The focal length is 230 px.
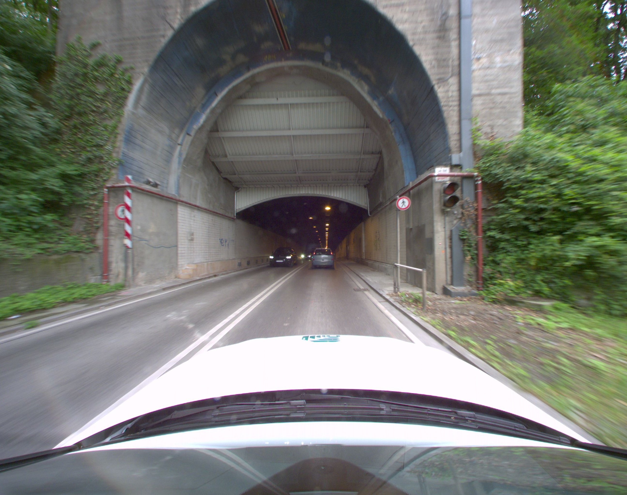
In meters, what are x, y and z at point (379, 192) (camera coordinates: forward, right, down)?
(14.16, 3.69, -3.17)

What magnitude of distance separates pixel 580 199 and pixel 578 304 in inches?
93.7

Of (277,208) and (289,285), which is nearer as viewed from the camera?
(289,285)

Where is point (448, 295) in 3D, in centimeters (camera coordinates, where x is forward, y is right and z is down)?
(660, 368, 139)

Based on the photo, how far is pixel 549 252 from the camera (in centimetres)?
550

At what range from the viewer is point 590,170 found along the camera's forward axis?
5.29m

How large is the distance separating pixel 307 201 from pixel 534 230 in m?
14.6

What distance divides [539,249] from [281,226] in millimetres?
26489

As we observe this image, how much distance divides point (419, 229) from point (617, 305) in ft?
15.1

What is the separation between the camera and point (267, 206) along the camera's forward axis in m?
18.6

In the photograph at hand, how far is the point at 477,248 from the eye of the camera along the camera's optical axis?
22.9ft

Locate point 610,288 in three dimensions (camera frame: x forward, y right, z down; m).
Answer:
(4.64, 5.78, 0.82)

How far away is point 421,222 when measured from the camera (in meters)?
8.07

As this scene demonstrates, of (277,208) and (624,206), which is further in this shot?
(277,208)

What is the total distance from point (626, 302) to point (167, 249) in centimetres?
1335

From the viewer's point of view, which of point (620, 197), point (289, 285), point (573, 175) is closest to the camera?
point (620, 197)

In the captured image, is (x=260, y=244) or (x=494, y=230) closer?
(x=494, y=230)

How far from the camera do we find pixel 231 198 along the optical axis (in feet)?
54.8

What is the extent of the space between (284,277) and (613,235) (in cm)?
1090

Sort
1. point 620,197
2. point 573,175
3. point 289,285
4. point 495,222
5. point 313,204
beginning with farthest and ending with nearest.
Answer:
1. point 313,204
2. point 289,285
3. point 495,222
4. point 573,175
5. point 620,197

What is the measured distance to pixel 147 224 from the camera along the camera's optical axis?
890 cm

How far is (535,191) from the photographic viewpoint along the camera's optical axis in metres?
5.86

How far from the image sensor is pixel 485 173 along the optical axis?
267 inches
